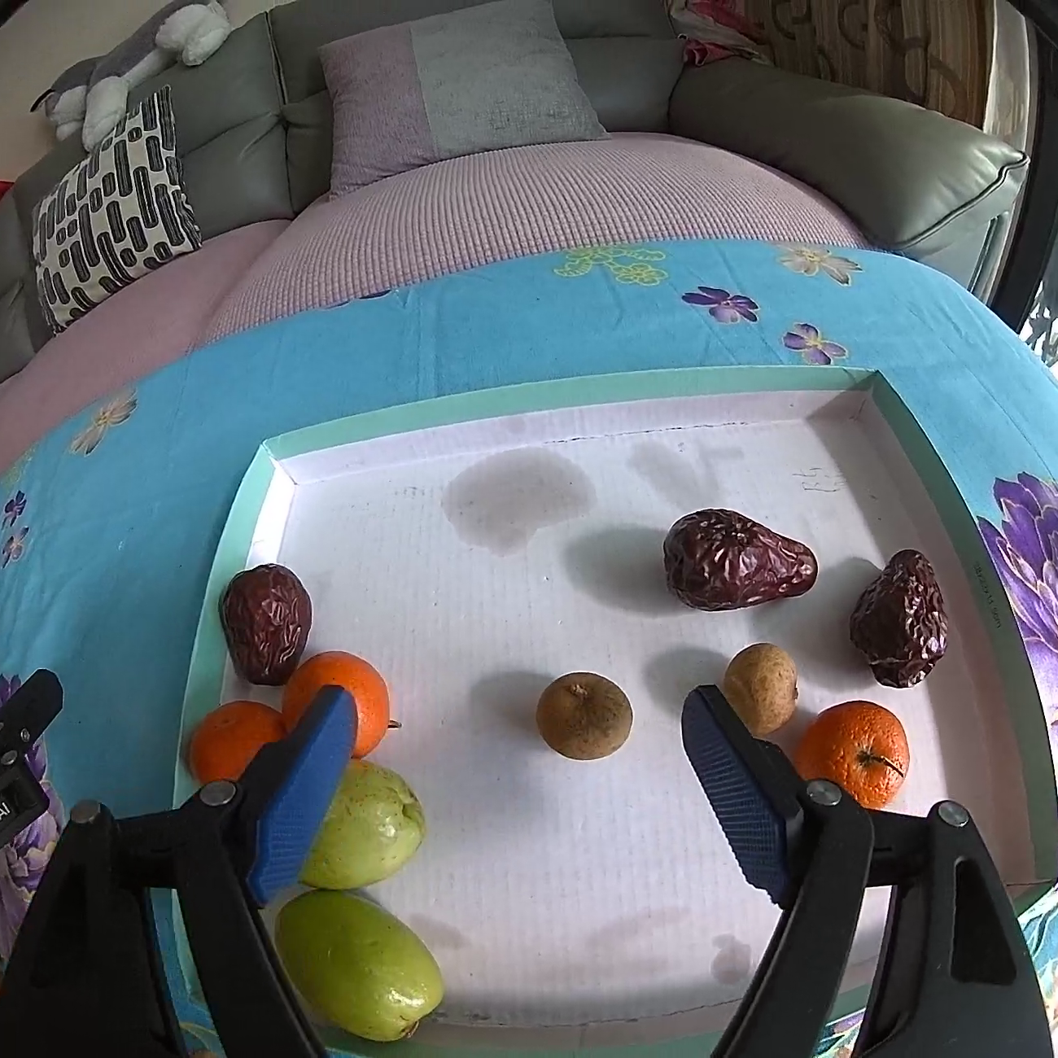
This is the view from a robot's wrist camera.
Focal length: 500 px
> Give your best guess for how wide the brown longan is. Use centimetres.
Approx. 2.7 cm
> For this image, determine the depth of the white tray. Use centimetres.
Approx. 20.2 cm
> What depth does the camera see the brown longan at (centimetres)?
Approx. 12.9 cm
